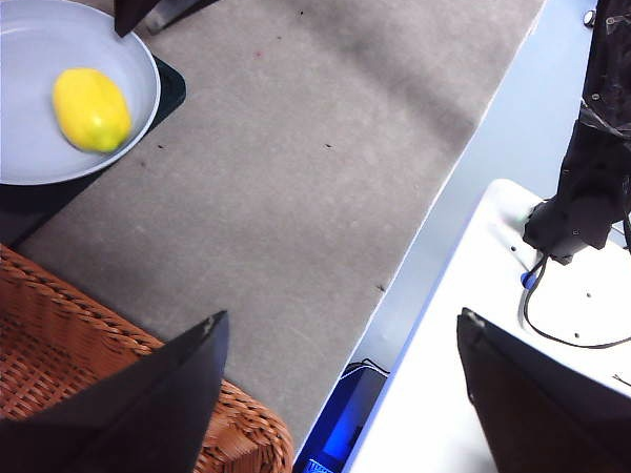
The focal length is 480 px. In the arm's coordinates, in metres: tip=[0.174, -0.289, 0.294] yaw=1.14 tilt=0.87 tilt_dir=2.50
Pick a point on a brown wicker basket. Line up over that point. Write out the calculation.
Brown wicker basket: at (64, 343)
Going straight down, the gripper lands at: (270, 419)
Gap right in the picture ≈ -0.149 m
Gap up in the picture ≈ 0.053 m
Picture right, in the arm's axes = (cos(yaw), sin(yaw)) = (cos(1.14), sin(1.14)) = (0.418, 0.909)
Picture up, in the arm's axes = (-sin(yaw), cos(yaw)) = (-0.909, 0.418)
Move = gap right × picture right + gap up × picture up = -0.149 × (0.418, 0.909) + 0.053 × (-0.909, 0.418) = (-0.110, -0.113) m
Goal = tip + move = (0.174, -0.289) + (-0.110, -0.113) = (0.064, -0.402) m
Distance to move = √((-0.110)² + (-0.113)²) = 0.158 m
Lined up before the move (within 0.02 m)? 0.158 ≥ 0.02, so no
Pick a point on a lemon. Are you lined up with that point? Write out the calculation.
Lemon: at (89, 104)
Going straight down, the gripper lands at: (270, 419)
Gap right in the picture ≈ -0.164 m
Gap up in the picture ≈ 0.239 m
Picture right, in the arm's axes = (cos(yaw), sin(yaw)) = (cos(1.14), sin(1.14)) = (0.418, 0.909)
Picture up, in the arm's axes = (-sin(yaw), cos(yaw)) = (-0.909, 0.418)
Move = gap right × picture right + gap up × picture up = -0.164 × (0.418, 0.909) + 0.239 × (-0.909, 0.418) = (-0.286, -0.049) m
Goal = tip + move = (0.174, -0.289) + (-0.286, -0.049) = (-0.112, -0.338) m
Distance to move = √((-0.286)² + (-0.049)²) = 0.290 m
Lined up (within 0.02 m)? 0.290 ≥ 0.02, so no
